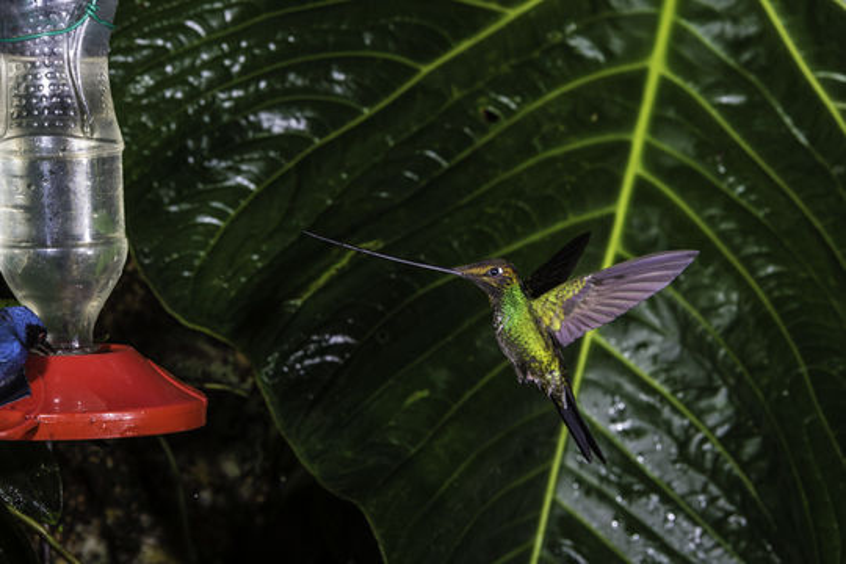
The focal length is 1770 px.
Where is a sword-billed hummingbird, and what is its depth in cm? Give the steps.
Location: (558, 310)
Endpoints: (304, 232), (680, 273)
Size in pixels = √((680 - 304)² + (273 - 232)²) = 378 px
True size ≈ 20.5 cm
Depth = focal length × true size / size in pixels = 1770 × 20.5 / 378 = 96.0 cm
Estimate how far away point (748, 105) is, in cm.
113.0
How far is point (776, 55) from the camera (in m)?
1.13
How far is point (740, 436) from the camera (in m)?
1.12
